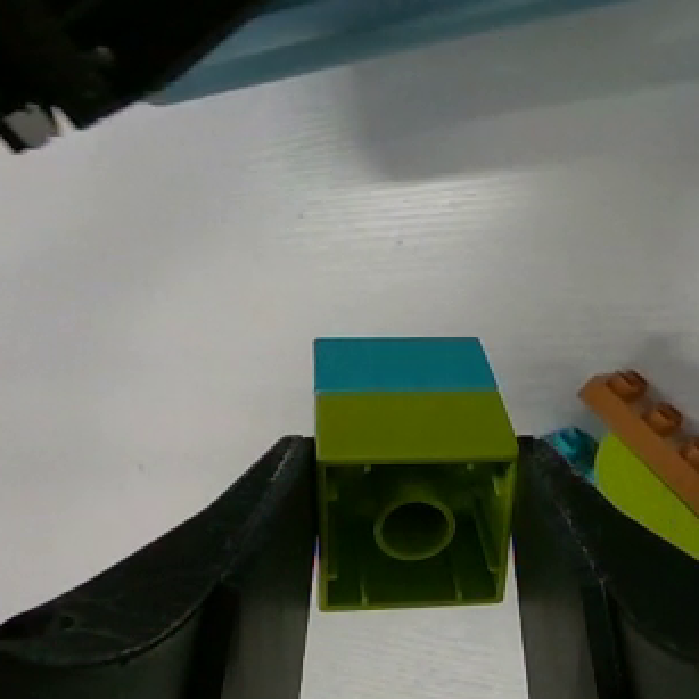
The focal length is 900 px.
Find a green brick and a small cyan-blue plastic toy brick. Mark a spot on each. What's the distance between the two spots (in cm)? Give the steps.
Green brick: pixel (417, 467), depth ≈ 14.3 cm
Small cyan-blue plastic toy brick: pixel (354, 365), depth ≈ 16.0 cm
Difference in the image plane ≈ 1.9 cm
Depth difference = 16.0 - 14.3 = 1.7 cm
Straight-line distance = √(difference in the image plane² + depth difference²) = √(1.9² + 1.7²) = 2.5 cm
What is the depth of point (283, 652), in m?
0.112
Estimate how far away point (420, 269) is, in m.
0.350
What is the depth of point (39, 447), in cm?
44.7
